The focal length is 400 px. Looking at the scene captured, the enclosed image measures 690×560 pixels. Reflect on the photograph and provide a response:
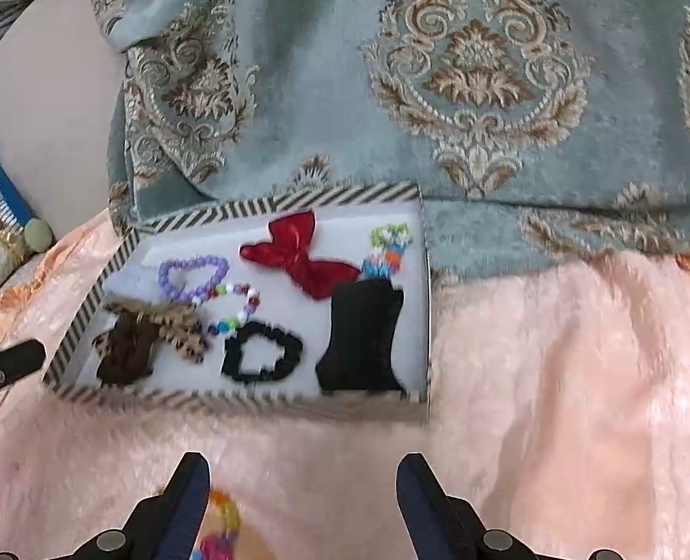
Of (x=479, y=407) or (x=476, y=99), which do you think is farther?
(x=476, y=99)

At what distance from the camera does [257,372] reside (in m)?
0.279

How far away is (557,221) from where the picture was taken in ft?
1.106

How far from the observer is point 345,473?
214mm

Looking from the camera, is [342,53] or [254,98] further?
[254,98]

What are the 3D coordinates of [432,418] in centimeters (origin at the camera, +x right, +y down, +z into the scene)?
(5.6, 8.4, 23.4)

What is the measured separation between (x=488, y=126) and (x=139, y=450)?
0.408 meters

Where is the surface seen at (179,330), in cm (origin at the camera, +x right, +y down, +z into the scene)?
(-13.7, 3.9, 31.0)

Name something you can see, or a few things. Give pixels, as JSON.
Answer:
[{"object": "striped-rim tray", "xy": [424, 291]}, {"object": "multicoloured bead bracelet", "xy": [222, 537]}]

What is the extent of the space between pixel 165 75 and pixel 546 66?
401 mm

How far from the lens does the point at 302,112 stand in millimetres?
401

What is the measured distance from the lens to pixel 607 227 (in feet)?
1.010

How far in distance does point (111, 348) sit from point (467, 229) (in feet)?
1.119

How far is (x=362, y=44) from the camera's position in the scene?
35.3cm

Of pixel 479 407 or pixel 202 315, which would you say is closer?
pixel 479 407

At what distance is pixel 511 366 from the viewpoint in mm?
255

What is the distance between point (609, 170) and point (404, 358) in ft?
0.891

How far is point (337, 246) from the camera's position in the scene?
37.3 cm
